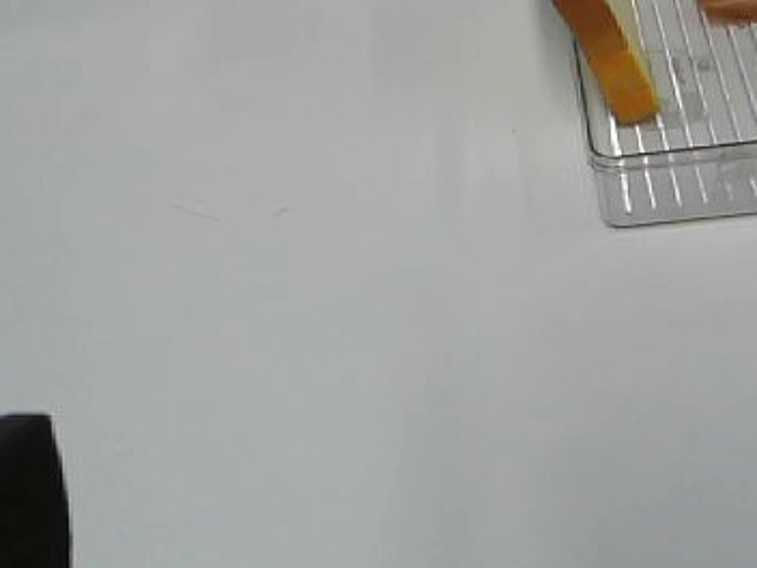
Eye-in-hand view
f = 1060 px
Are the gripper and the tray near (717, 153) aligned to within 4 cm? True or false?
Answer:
false
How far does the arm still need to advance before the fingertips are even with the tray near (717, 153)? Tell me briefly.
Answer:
Around 29.0 cm forward.
